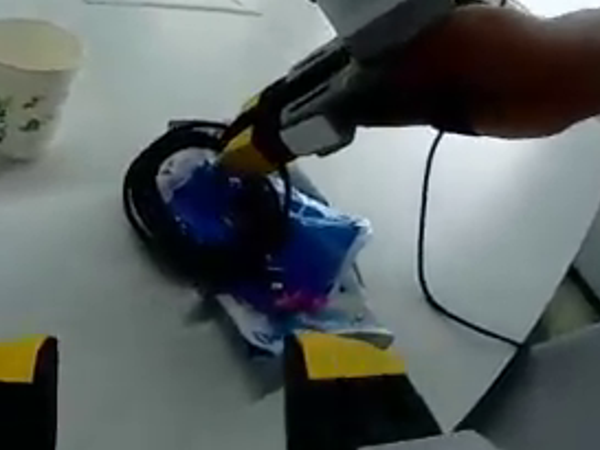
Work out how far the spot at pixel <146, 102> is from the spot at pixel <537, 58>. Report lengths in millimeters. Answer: Around 314 mm
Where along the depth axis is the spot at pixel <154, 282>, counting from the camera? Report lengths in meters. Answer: Around 0.264 m
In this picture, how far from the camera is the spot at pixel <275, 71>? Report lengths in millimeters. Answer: Around 533 mm
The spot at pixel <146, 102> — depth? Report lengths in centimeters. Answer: Around 37.7 cm
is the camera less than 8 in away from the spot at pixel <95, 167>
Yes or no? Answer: No
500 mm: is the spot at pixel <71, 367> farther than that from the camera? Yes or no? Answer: No
